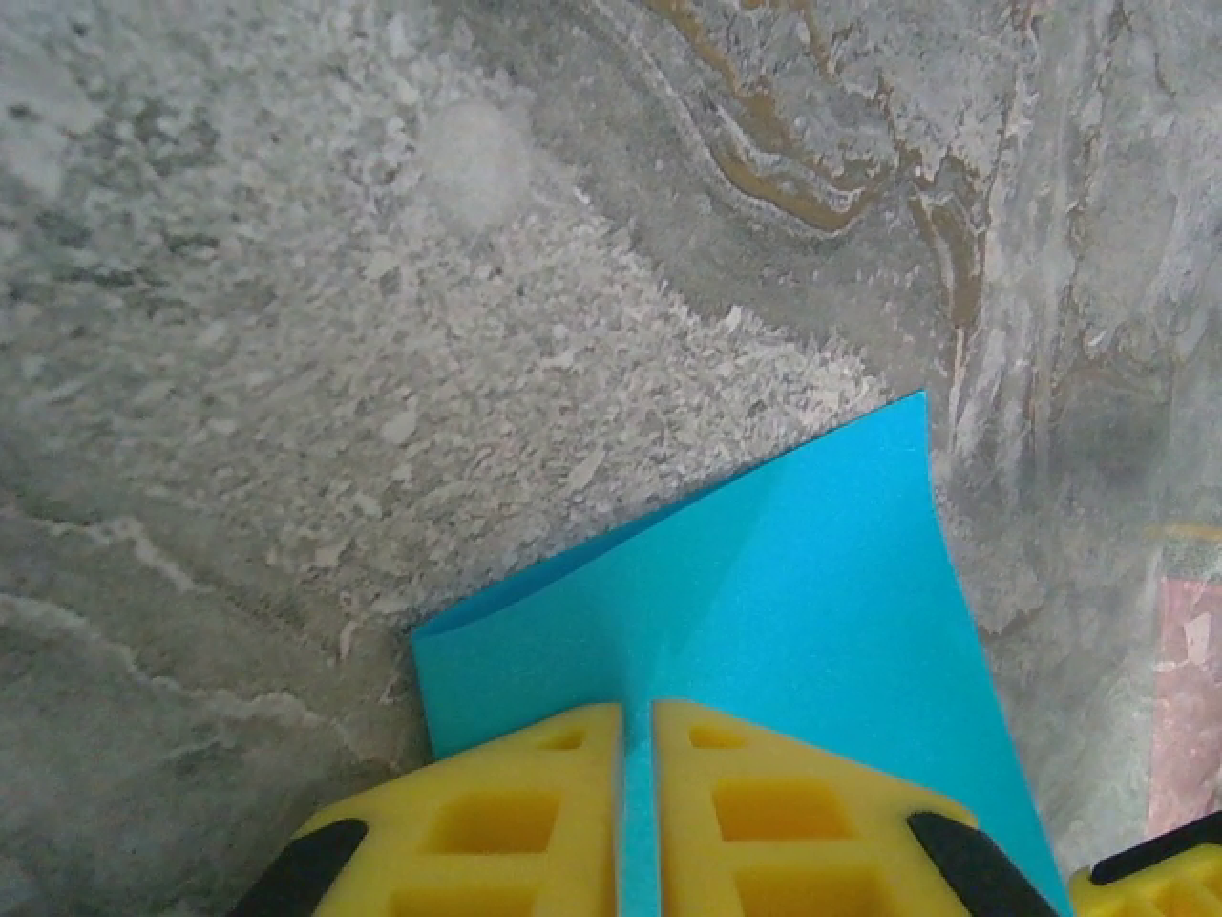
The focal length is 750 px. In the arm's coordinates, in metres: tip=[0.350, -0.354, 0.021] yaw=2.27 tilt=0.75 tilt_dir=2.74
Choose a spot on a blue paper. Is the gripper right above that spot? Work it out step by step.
Blue paper: pixel (787, 600)
Spot straight below the gripper: (616, 732)
Offset right in the image ~ 0.031 m
Offset up in the image ~ 0.010 m
Image right, in the arm's axes = (cos(yaw), sin(yaw)) = (cos(2.27), sin(2.27)) = (-0.644, 0.765)
Image up, in the arm's axes = (-sin(yaw), cos(yaw)) = (-0.765, -0.644)
Move = offset right * image right + offset up * image up = 0.031 * (-0.644, 0.765) + 0.010 * (-0.765, -0.644) = (-0.028, 0.017) m
Goal = tip + move = (0.350, -0.354) + (-0.028, 0.017) = (0.322, -0.337) m
Length of the move = sqrt((-0.028)**2 + 0.017**2) = 0.033 m
Lined up (within 0.02 m)? 0.033 >= 0.02, so no
